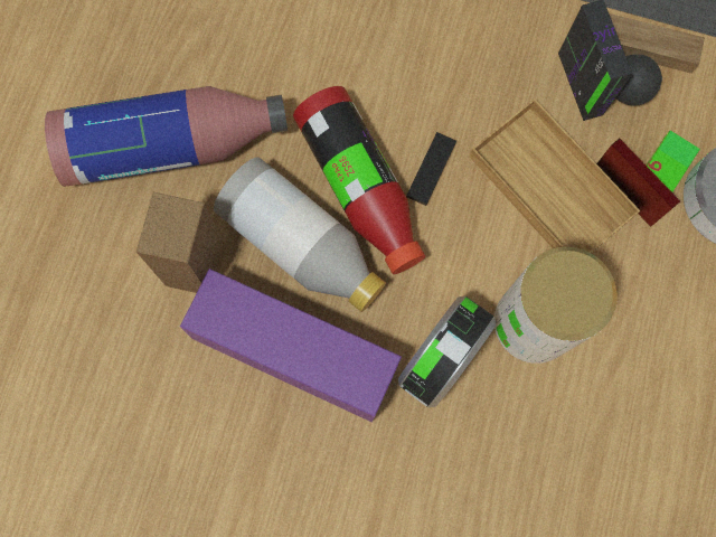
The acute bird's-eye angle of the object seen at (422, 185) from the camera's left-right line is 65°.
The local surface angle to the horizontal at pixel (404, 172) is 0°.
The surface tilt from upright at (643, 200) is 0°.
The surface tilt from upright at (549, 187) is 90°.
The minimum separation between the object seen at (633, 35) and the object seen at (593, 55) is 1 cm.
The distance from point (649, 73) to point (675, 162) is 8 cm.
